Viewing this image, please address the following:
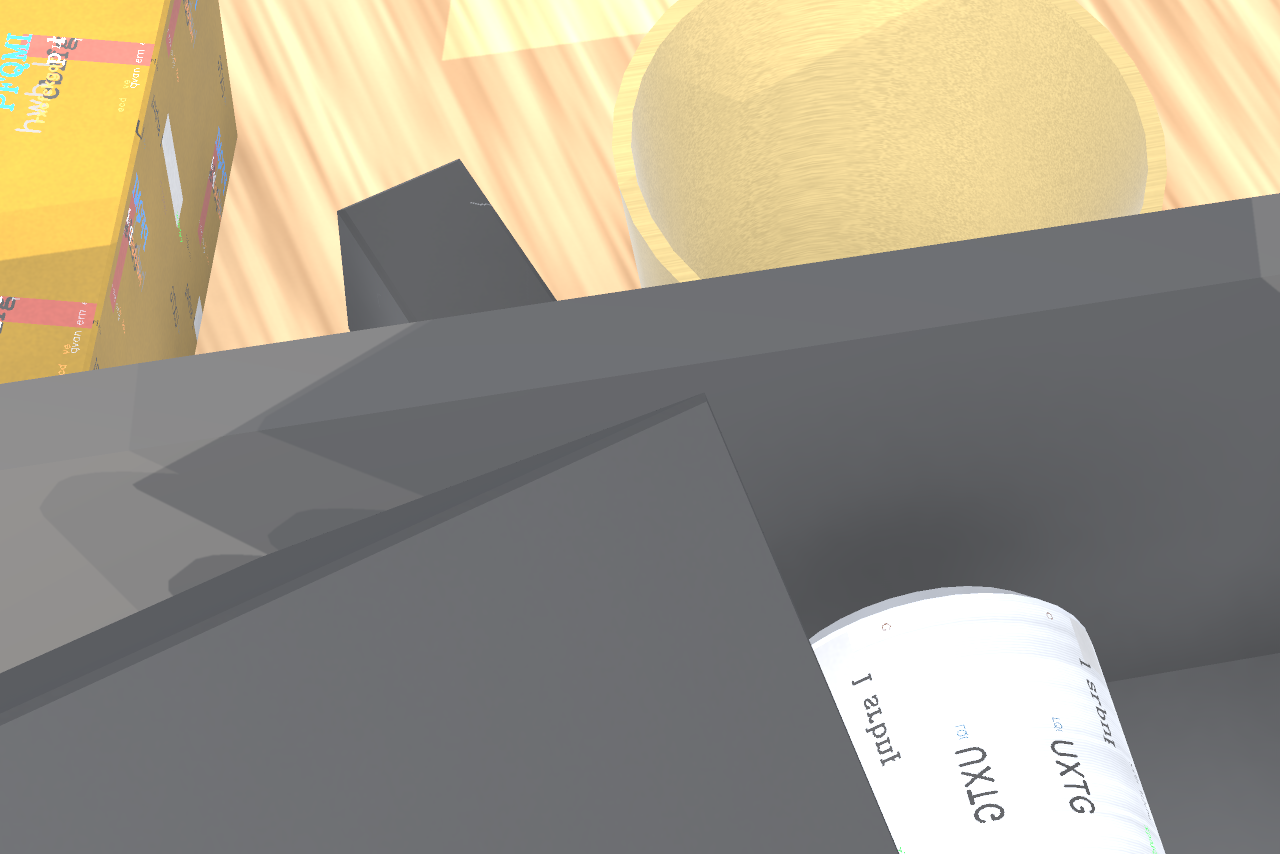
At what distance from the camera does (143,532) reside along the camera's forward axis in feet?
1.289

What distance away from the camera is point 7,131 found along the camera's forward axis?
462mm

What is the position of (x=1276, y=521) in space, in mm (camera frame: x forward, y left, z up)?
(457, -101, -15)

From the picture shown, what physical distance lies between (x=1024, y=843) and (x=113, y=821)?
0.637ft

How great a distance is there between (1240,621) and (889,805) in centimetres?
11.1

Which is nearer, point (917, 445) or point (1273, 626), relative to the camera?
point (917, 445)

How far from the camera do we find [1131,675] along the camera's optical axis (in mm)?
493

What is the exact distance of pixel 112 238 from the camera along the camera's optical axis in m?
0.451

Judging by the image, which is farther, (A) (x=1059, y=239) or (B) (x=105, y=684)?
(A) (x=1059, y=239)

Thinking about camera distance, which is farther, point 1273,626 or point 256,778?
point 1273,626

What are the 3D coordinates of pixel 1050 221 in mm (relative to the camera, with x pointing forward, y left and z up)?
(493, -70, 35)

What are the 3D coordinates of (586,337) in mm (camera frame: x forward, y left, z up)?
(388, 7, 12)

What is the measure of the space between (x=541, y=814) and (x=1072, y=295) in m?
0.173

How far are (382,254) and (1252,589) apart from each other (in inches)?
6.18

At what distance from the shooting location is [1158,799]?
0.482 metres

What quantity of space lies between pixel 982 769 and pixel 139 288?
16.5 cm

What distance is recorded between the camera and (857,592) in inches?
17.66

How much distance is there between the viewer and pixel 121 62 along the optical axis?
0.470m

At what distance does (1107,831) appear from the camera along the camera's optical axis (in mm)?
395

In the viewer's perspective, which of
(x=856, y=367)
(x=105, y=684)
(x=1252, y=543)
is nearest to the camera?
(x=105, y=684)

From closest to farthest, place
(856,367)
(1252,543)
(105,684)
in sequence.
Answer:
(105,684)
(856,367)
(1252,543)

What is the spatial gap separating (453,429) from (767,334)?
0.044 meters

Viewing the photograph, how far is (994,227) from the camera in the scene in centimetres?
50.8
